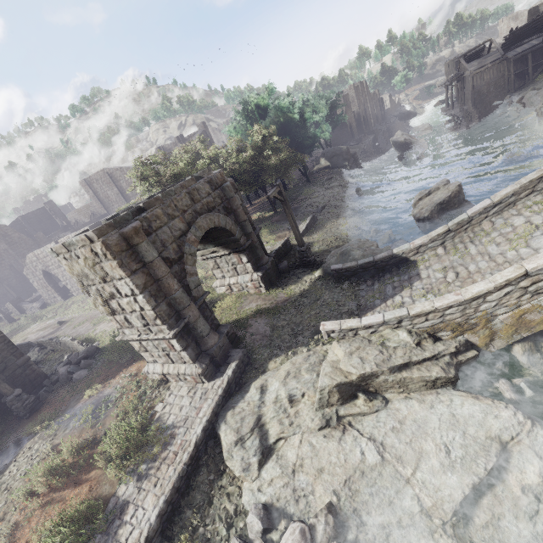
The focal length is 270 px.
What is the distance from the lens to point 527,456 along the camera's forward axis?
592 centimetres

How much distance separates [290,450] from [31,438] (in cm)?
1038

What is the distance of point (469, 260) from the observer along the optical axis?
890cm

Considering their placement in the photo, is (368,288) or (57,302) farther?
(57,302)

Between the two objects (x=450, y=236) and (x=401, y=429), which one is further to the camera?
(x=450, y=236)

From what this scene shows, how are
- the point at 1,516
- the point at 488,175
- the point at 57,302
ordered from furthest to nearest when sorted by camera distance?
1. the point at 57,302
2. the point at 488,175
3. the point at 1,516

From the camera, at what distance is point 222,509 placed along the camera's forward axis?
6582 mm

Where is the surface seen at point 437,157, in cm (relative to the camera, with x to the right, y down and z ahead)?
(2020, -1390, 3306)

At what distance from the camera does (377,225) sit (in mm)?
20062

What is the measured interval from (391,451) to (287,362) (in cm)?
400

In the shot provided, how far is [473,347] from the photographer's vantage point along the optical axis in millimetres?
7930

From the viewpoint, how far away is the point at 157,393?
33.0 ft

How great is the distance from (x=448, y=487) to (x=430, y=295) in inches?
202

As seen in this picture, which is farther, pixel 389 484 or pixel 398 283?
pixel 398 283

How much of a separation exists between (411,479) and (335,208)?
852 inches

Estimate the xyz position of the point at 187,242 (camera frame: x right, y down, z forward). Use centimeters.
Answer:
(-304, -107, 989)

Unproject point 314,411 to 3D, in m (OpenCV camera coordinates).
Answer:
(1.22, 3.97, 7.73)

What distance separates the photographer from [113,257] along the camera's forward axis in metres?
7.55

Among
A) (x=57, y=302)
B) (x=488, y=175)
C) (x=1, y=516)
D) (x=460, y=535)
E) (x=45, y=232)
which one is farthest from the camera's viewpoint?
(x=45, y=232)

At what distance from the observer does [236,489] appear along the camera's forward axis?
6883 mm

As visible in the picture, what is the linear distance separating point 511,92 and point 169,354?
67.6m

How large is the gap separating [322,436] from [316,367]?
2.02m

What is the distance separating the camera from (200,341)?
9.70m
